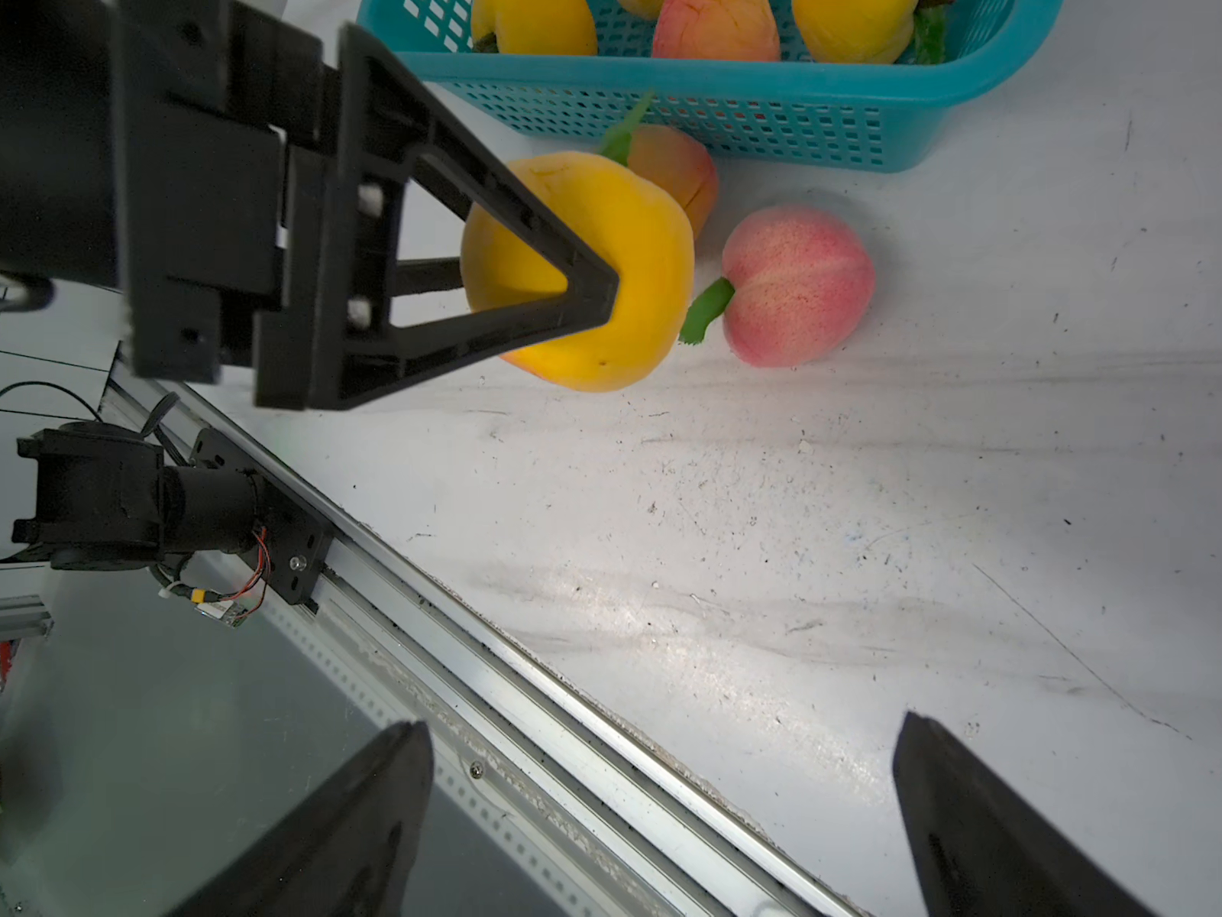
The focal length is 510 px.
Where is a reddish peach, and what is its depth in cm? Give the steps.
Location: (706, 30)
Edge pixels: (655, 30), (777, 30)
Size in the image = 777 - 655 = 122 px
Real size: about 6.3 cm
Depth = focal length * real size / size in the image = 510 * 6.3 / 122 = 26.3 cm
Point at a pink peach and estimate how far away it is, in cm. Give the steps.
Location: (793, 262)
Edge pixels: (734, 288), (875, 283)
Size in the image = sqrt((875 - 734)^2 + (288 - 283)^2) = 141 px
Real size: about 6.5 cm
Depth = focal length * real size / size in the image = 510 * 6.5 / 141 = 23.5 cm
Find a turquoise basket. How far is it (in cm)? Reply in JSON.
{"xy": [727, 93], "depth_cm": 20.7}
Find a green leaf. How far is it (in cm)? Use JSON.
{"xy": [712, 300], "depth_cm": 24.5}
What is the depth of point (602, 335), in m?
0.17
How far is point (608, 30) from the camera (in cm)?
35.6
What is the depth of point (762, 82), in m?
0.20
